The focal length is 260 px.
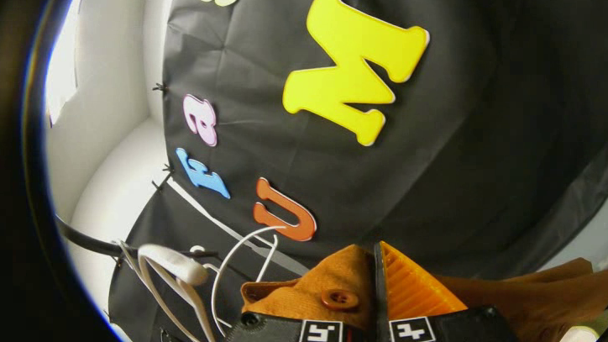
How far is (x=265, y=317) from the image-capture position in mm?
77

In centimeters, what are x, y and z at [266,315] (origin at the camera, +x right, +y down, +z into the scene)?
(-1.8, 6.0, 7.8)

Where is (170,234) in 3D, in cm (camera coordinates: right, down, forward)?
(-63.3, 32.8, 99.2)

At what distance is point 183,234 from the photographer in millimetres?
966

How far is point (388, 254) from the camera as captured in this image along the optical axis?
12.7 centimetres

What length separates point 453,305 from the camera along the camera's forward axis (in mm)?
74

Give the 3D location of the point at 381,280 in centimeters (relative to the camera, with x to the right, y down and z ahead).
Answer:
(3.4, 6.0, 10.7)

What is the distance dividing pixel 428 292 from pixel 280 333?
0.06 m

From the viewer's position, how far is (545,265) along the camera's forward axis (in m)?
0.61

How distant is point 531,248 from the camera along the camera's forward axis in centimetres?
66.6

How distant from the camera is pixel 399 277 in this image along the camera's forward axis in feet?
0.34

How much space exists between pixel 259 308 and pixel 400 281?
65mm

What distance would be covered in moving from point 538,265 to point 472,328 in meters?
1.15

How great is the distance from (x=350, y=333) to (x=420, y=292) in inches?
1.59

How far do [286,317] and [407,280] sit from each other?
5.9 cm

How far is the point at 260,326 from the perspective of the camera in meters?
0.07

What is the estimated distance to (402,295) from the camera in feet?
0.30
